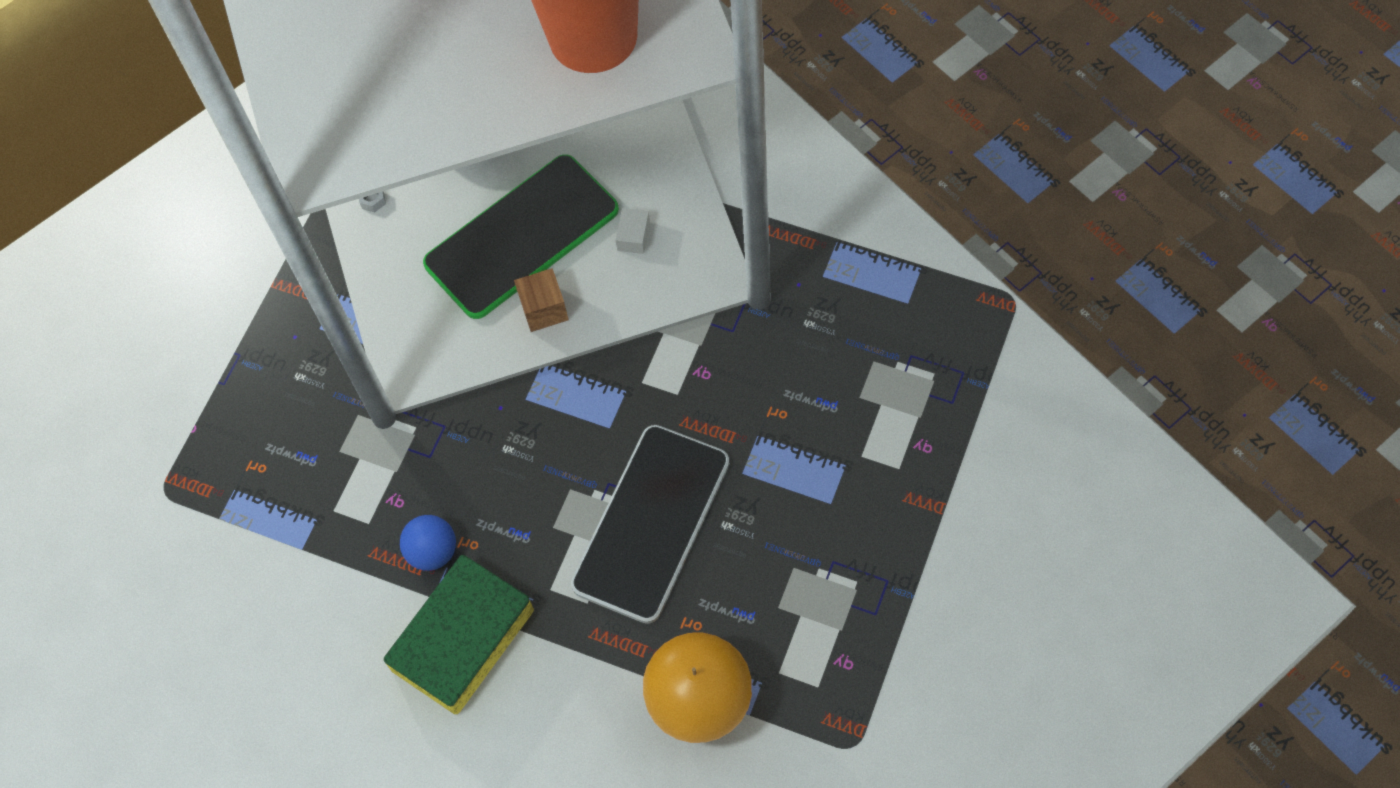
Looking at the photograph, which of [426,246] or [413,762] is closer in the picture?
[413,762]

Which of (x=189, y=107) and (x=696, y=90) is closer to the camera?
(x=696, y=90)

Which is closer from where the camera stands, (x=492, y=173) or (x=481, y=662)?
(x=481, y=662)

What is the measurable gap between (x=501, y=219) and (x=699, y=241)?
15.6 cm

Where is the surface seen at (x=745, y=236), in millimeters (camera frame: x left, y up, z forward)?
(-33, 113, 1279)

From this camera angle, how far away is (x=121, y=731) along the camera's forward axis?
125.8 cm

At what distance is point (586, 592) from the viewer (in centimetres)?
127.5

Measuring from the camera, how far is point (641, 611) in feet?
4.156

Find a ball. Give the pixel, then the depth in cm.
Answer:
[427,542], 126.4 cm

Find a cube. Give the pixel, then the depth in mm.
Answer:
[541,300], 1344 mm

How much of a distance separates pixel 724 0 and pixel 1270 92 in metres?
0.688

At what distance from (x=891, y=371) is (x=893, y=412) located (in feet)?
0.111

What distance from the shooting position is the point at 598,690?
125.3cm

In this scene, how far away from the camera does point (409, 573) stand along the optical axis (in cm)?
129.6

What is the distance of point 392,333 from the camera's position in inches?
54.07

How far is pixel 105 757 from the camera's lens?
1.251 metres

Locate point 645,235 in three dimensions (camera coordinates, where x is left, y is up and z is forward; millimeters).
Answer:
(42, 123, 1388)

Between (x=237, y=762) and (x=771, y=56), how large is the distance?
1.284 meters

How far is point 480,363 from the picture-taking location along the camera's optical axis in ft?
4.458
